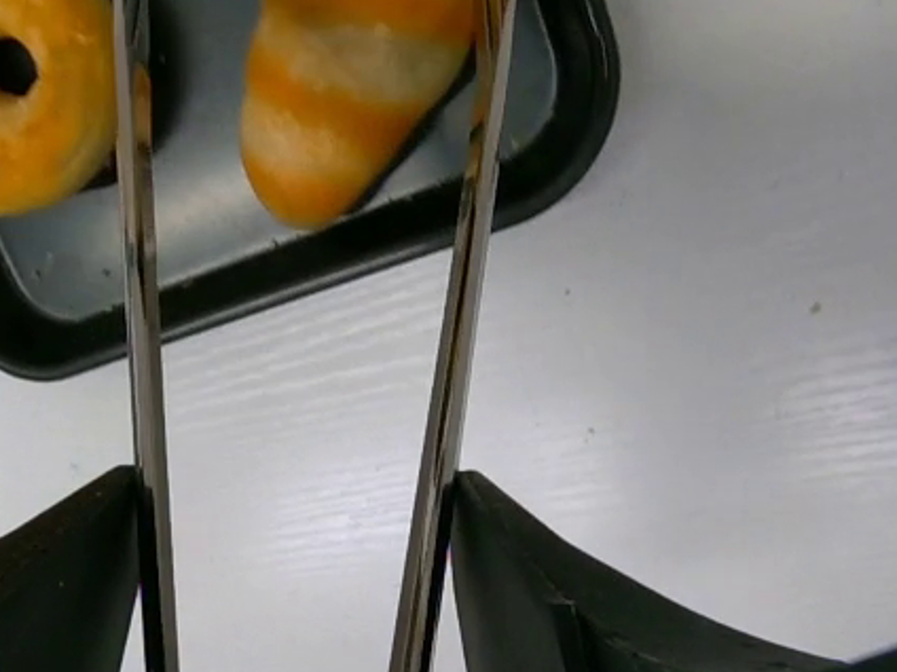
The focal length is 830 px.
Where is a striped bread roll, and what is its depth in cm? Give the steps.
Pixel: (352, 49)
Edge pixels: (251, 44), (466, 60)
Span in the image = sqrt((466 - 251)**2 + (60 - 44)**2) = 216 px
Actual span ~ 5.9 cm
Depth = focal length * actual span / span in the image = 830 * 5.9 / 216 = 22.7 cm
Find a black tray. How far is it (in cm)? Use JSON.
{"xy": [172, 282], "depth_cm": 29.4}
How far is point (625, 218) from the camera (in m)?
0.24
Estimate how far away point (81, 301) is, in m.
0.31
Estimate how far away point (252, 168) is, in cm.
24.5
